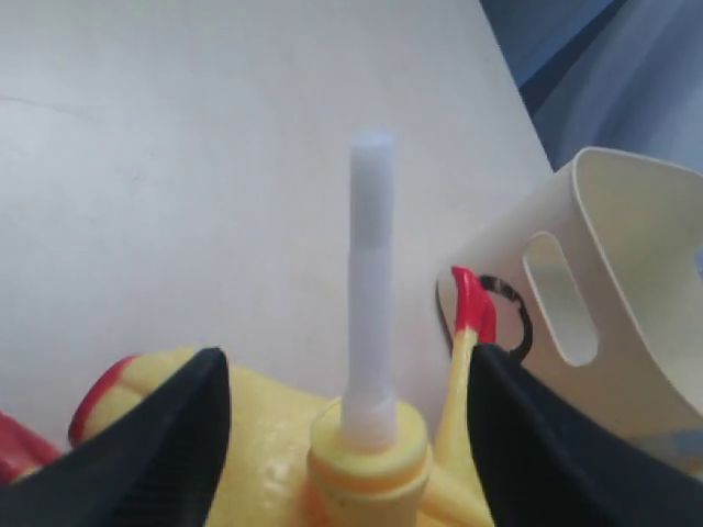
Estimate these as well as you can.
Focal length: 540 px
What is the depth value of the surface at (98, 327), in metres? 0.283 metres
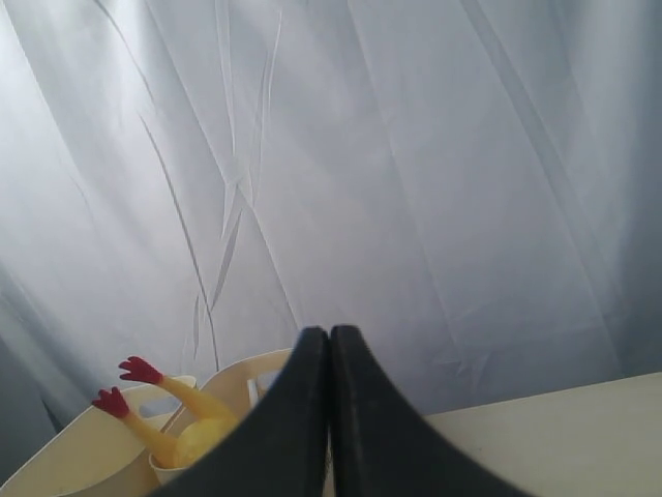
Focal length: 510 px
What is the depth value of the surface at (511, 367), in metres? 0.827 metres
